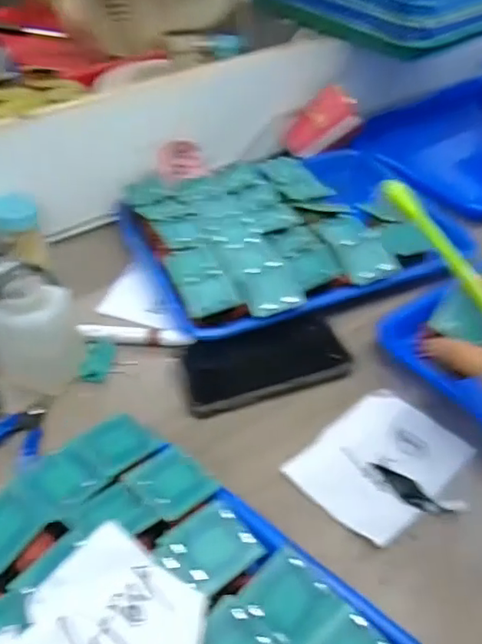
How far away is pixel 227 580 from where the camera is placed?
0.332m

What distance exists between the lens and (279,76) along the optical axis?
2.600 feet

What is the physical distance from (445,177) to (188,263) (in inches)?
20.32

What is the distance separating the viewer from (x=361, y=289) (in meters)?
0.560

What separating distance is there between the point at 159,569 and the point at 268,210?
15.79 inches

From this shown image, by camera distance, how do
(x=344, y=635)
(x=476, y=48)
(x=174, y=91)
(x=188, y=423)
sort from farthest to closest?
1. (x=476, y=48)
2. (x=174, y=91)
3. (x=188, y=423)
4. (x=344, y=635)

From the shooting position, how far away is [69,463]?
0.401 metres

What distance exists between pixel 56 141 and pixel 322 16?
1.225 ft

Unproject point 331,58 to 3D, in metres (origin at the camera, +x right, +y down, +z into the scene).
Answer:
(0.122, -0.349, 0.810)

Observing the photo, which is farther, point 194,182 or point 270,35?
point 270,35

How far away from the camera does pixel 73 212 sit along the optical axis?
31.74 inches

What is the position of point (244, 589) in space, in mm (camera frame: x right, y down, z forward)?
(2, 154, 329)

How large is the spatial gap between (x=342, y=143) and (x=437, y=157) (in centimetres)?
26.2

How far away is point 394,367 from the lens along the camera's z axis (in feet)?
1.696

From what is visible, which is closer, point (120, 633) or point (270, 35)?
point (120, 633)

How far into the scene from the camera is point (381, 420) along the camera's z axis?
0.482m

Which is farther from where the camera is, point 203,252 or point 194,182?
point 194,182

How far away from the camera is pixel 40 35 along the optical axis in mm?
1059

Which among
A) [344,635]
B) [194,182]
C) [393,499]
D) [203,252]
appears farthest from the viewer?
[194,182]

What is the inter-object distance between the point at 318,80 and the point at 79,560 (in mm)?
691

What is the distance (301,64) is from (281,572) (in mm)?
662

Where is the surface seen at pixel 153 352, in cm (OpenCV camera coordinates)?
(-8.3, 3.0, 56.3)

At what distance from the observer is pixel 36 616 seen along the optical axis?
311 millimetres
